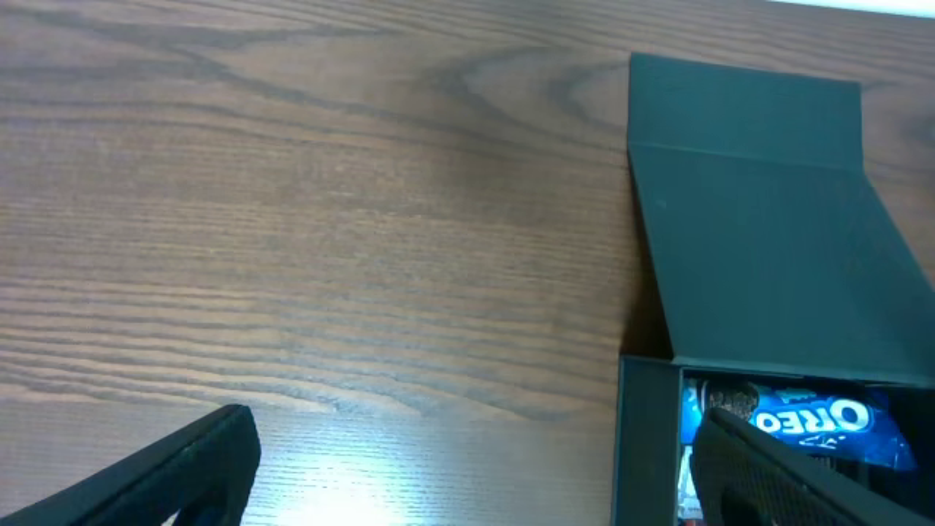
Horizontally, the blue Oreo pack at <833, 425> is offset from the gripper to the right.
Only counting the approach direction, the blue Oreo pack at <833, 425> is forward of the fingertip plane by 0.161 m.
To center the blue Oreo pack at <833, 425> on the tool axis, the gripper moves 0.238 m to the right and 0.160 m down.
